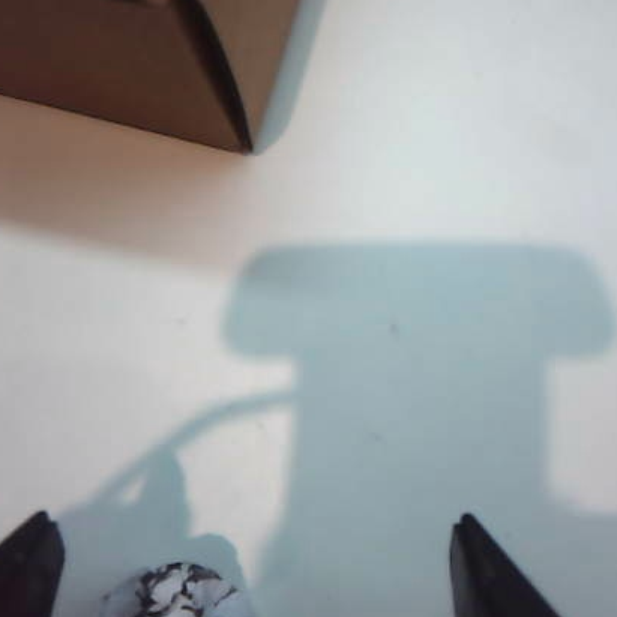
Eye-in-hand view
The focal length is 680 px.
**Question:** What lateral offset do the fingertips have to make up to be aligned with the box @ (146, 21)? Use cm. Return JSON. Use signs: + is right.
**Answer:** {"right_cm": -2.0}

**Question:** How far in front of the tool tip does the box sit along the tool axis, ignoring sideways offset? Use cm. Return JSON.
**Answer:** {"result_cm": 4.8}

